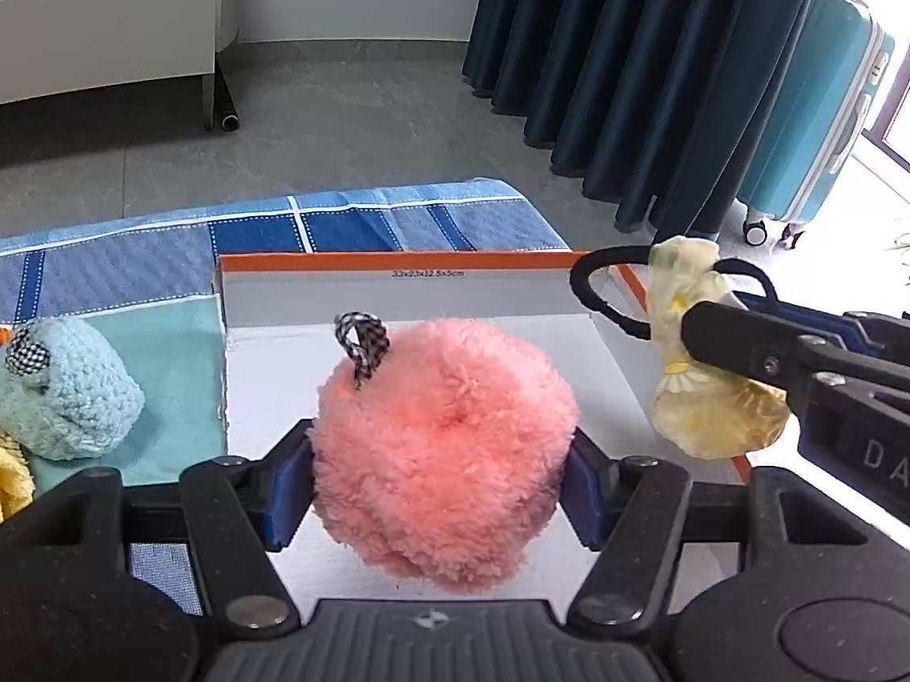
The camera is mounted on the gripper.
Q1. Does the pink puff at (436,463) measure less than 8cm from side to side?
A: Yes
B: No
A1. A

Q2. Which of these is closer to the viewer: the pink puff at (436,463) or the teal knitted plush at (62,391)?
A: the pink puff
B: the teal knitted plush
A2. A

